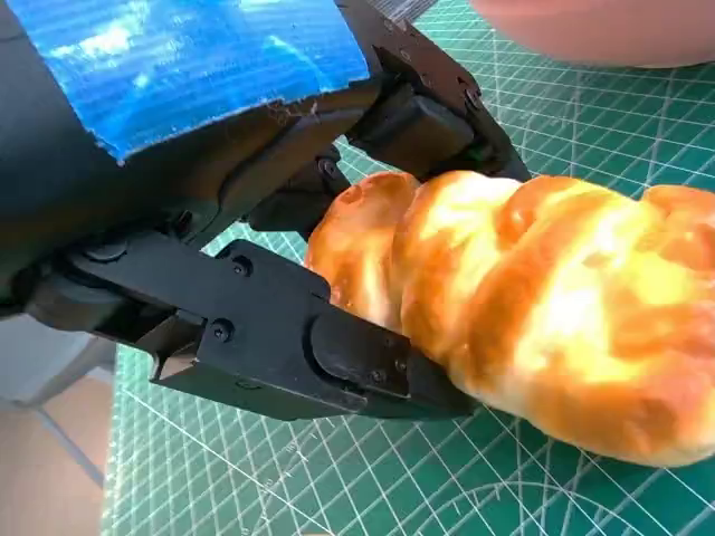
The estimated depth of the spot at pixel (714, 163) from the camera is 13 centimeters.
